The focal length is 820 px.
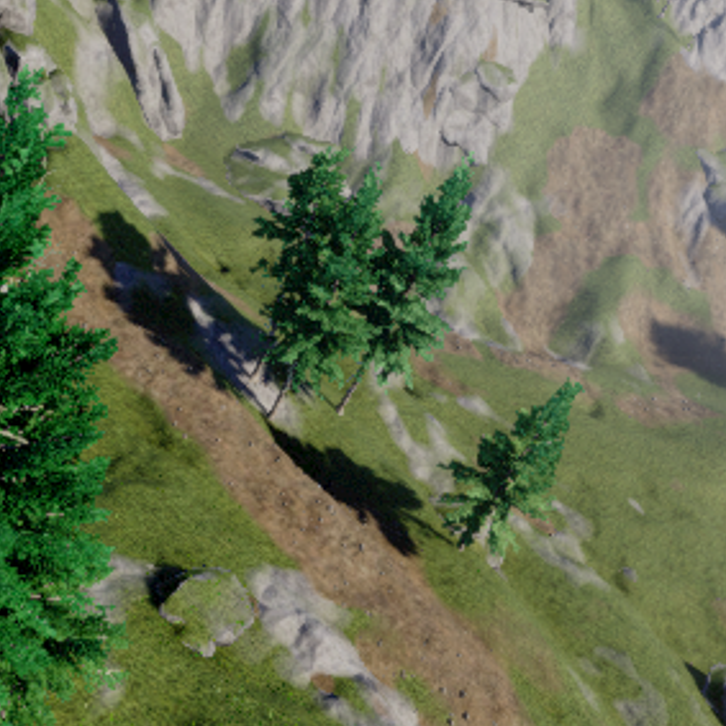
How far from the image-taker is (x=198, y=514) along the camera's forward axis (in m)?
31.3

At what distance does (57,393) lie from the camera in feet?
39.6

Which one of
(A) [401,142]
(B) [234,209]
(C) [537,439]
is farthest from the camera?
(A) [401,142]

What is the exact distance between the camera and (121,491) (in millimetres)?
29803

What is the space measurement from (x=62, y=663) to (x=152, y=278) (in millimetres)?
29023

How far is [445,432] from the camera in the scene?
54.2m

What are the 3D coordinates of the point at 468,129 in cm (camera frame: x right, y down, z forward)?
(912, -2209, 8048)

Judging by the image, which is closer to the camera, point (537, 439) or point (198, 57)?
point (537, 439)

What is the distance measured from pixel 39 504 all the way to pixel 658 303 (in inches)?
3123

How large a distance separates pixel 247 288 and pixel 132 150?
15.5m

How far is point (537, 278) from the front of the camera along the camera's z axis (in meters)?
80.9

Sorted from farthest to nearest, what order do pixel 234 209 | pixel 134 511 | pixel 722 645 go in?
pixel 234 209 > pixel 722 645 > pixel 134 511

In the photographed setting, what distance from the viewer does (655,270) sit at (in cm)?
8495

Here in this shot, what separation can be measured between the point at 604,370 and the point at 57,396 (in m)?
68.2

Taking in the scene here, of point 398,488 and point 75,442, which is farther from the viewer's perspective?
point 398,488

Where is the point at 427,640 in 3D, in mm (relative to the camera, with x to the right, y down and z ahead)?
(2231, 11065, 34022)

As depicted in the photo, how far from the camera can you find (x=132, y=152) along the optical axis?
196ft

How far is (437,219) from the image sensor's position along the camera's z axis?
3962cm

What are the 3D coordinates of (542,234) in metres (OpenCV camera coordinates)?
(16.24, -12.34, 83.12)

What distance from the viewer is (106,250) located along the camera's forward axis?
4030 centimetres

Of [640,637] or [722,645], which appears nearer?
[640,637]

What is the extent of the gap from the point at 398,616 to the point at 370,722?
7216 millimetres

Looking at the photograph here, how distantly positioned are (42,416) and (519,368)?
58.7 metres
